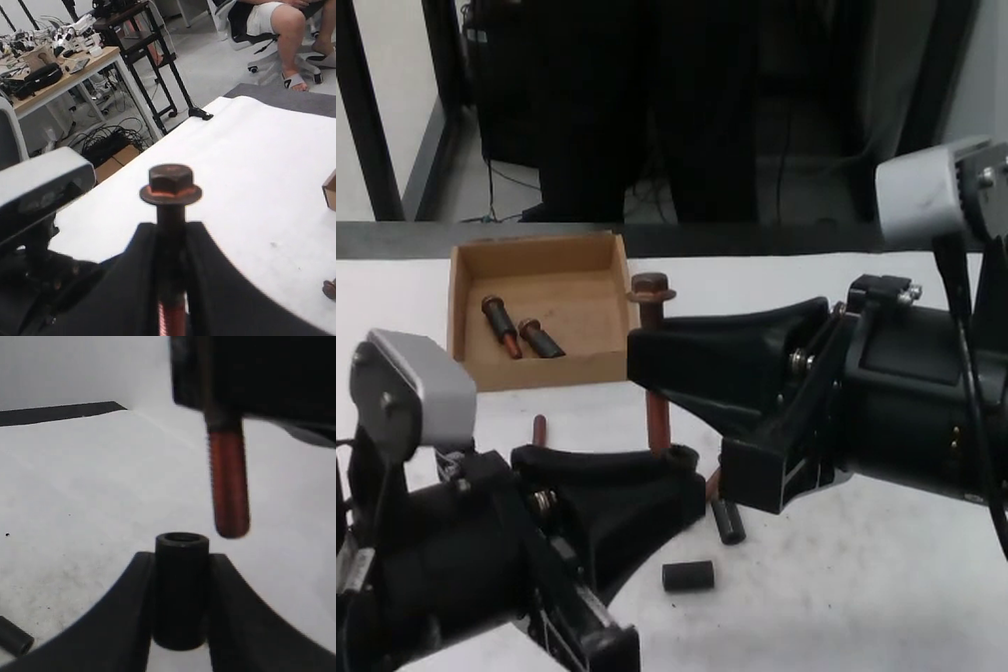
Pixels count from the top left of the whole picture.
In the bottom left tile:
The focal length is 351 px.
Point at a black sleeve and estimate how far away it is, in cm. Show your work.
Location: (181, 594)
Opposite edges: (178, 651), (183, 532)
Apparent size = sqrt((183 - 178)^2 + (651 - 532)^2) = 119 px
Real size ≈ 3.6 cm
Distance = focal length * real size / apparent size = 351 * 3.6 / 119 = 10.6 cm
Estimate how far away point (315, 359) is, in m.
0.076
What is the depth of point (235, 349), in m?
0.071
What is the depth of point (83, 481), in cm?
51.9
